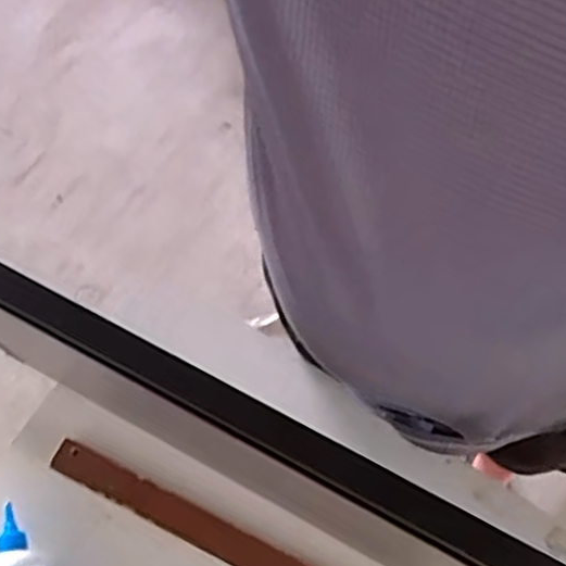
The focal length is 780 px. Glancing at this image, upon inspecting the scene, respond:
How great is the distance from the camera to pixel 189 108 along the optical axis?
186.7 centimetres

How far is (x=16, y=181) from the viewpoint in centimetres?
179.0

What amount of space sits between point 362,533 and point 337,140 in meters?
0.507

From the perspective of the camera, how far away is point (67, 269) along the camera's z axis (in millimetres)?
1683

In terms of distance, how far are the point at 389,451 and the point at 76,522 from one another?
1.025 feet

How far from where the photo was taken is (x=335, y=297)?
38.6 cm

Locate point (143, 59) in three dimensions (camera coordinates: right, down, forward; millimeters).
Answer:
(-326, -520, 1946)

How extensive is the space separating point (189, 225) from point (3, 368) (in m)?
0.486

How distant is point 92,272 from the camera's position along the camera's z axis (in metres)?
1.680

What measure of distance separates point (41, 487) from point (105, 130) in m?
1.241

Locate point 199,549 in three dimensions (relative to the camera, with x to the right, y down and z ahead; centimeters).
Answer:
(-8.0, 25.6, 72.4)

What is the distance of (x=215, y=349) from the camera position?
1.538m

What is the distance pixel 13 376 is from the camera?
63.16 inches

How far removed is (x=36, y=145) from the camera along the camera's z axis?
6.058 feet

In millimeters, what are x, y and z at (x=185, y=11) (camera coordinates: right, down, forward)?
(-233, -649, 2003)

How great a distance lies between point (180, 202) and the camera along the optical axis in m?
1.743
